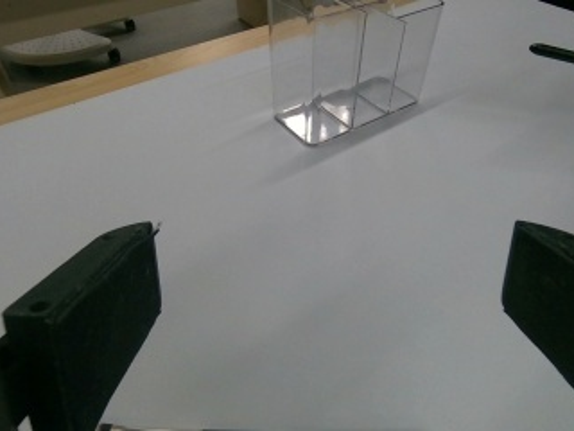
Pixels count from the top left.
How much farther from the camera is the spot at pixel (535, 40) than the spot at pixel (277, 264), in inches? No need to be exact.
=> 8 in.
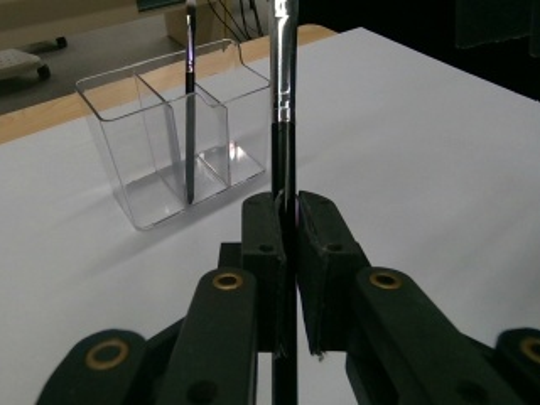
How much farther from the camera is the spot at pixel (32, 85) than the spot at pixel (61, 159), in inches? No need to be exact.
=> 48 in.
